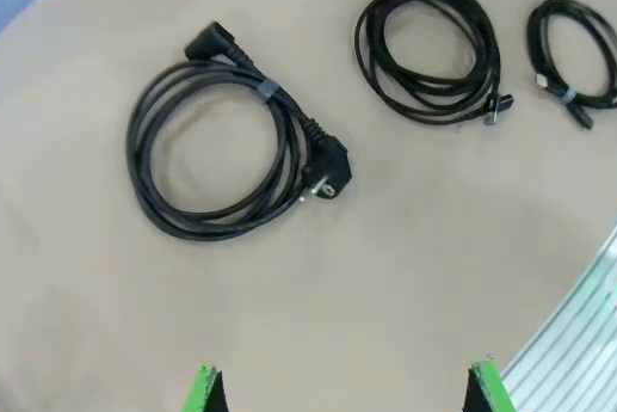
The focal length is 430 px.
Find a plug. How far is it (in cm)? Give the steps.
Pixel: (327, 174)
Opposite edges: (325, 198), (328, 135)
Size in pixels = √((328 - 325)² + (198 - 135)²) = 63 px
True size ≈ 5.1 cm
Distance = focal length × true size / size in pixels = 430 × 5.1 / 63 = 34.8 cm
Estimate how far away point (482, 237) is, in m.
0.391
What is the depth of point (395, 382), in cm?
37.5
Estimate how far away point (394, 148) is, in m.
0.371
